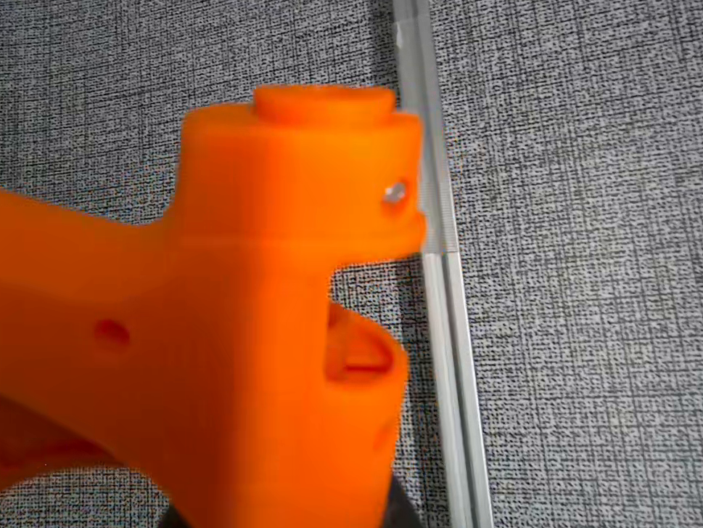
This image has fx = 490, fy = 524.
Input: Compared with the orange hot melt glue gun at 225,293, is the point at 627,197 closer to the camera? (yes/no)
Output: no
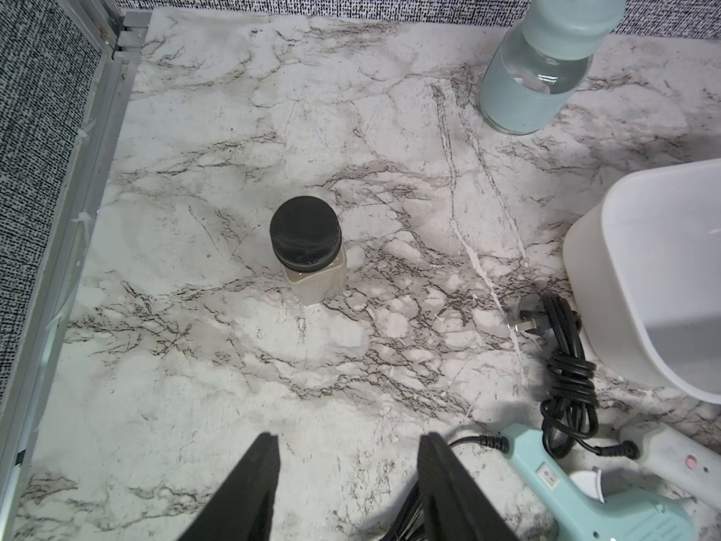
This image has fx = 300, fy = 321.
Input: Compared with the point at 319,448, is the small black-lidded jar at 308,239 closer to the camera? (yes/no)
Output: yes
